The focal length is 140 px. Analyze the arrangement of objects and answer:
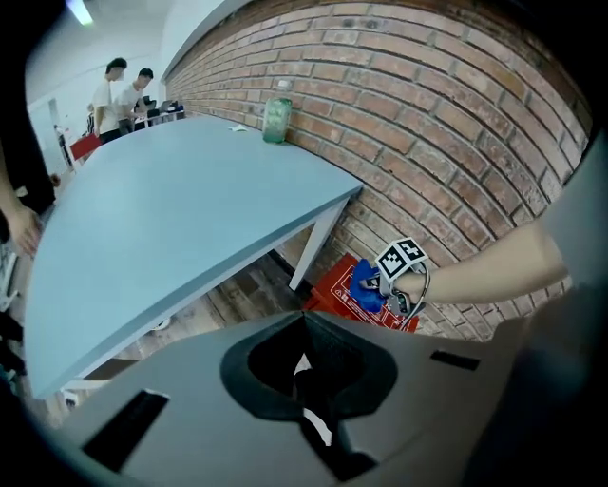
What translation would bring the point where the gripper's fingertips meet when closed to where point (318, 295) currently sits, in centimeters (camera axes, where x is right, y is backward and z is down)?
(3.2, -28.1, 9.8)

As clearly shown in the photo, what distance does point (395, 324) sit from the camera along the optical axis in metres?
0.37

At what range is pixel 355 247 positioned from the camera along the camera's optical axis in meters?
0.52

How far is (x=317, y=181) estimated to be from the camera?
31.6 cm

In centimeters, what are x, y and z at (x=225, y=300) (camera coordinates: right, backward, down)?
(-47.3, -76.1, 34.8)

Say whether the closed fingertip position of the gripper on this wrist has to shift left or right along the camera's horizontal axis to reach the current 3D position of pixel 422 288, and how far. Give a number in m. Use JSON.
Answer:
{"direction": "right", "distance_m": 0.230}

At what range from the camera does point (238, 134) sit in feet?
1.43

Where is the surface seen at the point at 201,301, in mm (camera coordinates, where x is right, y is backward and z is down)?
(-608, -706, 356)

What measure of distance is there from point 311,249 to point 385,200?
33.4 cm

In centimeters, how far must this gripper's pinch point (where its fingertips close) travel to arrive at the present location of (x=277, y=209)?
16.0

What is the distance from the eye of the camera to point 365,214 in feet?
1.42

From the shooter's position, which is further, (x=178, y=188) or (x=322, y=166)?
(x=322, y=166)

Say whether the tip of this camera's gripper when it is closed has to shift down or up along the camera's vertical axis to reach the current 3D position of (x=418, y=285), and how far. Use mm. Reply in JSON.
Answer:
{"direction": "down", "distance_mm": 37}

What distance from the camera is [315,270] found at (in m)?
0.75

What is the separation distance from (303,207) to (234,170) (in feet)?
0.57

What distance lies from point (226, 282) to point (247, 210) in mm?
808

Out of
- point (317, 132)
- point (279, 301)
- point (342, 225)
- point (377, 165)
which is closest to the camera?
point (377, 165)

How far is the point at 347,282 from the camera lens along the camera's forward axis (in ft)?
1.39

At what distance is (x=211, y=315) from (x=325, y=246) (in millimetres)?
740

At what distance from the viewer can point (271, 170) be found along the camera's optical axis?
0.29 m

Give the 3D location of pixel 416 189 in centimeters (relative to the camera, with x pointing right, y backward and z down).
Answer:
(28.7, -30.2, -13.4)

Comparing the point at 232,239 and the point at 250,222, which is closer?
the point at 232,239

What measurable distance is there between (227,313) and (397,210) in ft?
3.08

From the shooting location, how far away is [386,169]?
33.1cm

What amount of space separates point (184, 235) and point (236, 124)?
72.9 cm

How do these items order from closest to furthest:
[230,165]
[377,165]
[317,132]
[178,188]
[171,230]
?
[171,230] → [178,188] → [230,165] → [377,165] → [317,132]

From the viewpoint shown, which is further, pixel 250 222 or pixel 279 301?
pixel 279 301
